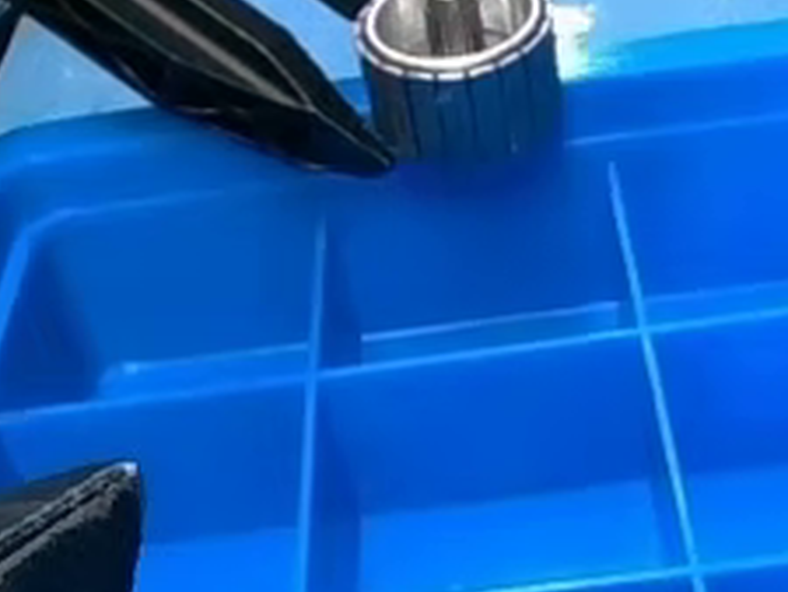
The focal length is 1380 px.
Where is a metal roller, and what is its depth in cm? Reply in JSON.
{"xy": [457, 43], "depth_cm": 23.2}
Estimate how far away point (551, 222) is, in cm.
25.3
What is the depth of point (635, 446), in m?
0.224
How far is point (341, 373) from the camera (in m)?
0.218
